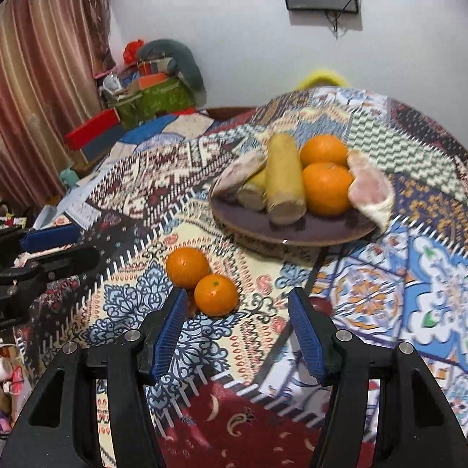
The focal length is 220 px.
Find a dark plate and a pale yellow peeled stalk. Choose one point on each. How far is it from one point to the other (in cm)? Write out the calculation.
Dark plate: pixel (311, 231), depth ≈ 20.0 cm
Pale yellow peeled stalk: pixel (285, 185), depth ≈ 18.4 cm
Offset in the image plane ≈ 4.8 cm
Depth offset = 20.0 − 18.4 = 1.6 cm
Total distance = √(offset in the image plane² + depth offset²) = √(4.8² + 1.6²) = 5.1 cm
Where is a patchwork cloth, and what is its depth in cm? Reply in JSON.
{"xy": [235, 371], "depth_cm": 13.2}
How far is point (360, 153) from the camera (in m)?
0.223
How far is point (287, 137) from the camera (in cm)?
21.7
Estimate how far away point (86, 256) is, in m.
0.123
